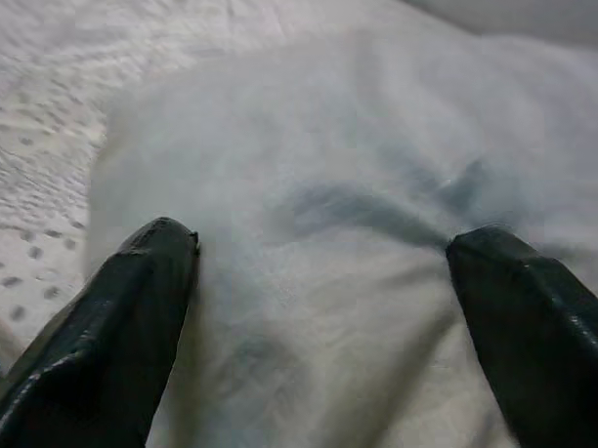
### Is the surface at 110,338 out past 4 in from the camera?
no

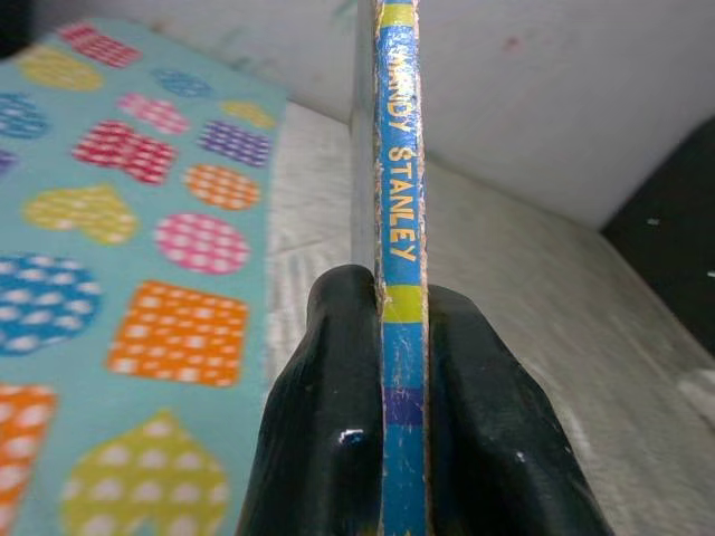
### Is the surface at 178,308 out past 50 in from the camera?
no

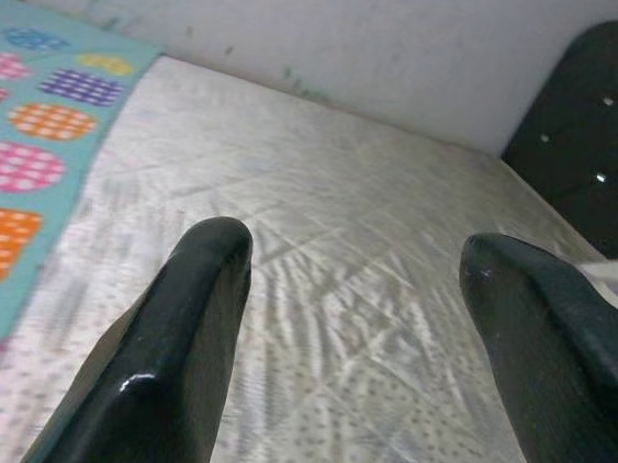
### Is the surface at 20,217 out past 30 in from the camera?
no

